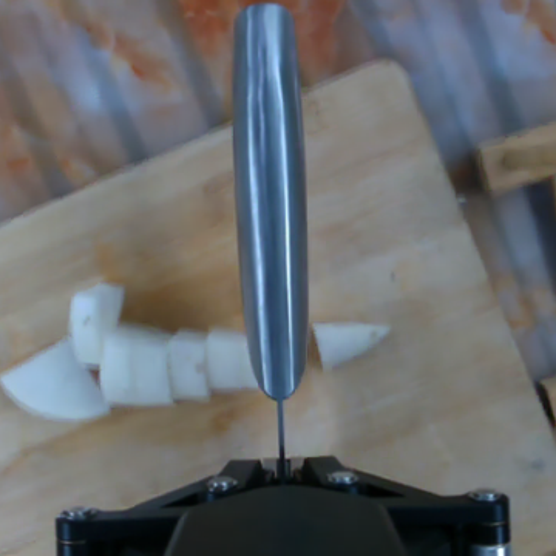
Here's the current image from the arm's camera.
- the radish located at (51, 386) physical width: 34mm
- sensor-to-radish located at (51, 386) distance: 314mm
